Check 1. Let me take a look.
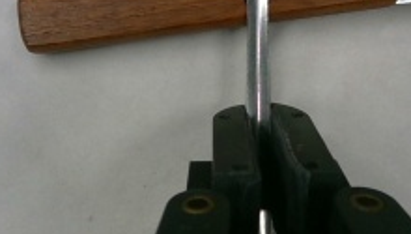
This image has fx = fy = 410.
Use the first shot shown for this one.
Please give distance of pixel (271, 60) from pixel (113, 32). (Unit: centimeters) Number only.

4.4

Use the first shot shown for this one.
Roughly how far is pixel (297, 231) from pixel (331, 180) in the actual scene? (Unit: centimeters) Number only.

1.1

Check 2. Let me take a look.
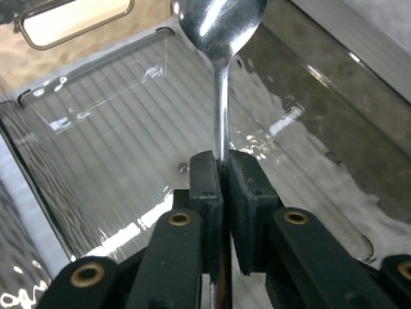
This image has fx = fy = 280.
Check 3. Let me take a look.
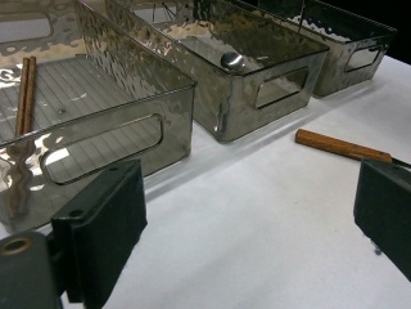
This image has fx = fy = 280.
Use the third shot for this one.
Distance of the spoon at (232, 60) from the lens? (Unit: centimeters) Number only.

38.9

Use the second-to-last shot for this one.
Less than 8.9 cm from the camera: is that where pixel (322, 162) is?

nope

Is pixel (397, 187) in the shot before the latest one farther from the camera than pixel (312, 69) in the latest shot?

nope

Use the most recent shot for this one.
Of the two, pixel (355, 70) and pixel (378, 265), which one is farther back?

pixel (355, 70)

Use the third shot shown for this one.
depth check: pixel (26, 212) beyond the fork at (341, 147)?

nope

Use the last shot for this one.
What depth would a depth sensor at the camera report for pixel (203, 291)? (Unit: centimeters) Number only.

17.7

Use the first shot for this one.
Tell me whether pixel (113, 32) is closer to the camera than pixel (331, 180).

nope

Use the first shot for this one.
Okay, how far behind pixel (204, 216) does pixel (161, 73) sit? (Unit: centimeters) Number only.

5.0

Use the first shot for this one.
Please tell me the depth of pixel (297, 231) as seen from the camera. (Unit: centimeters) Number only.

7.1

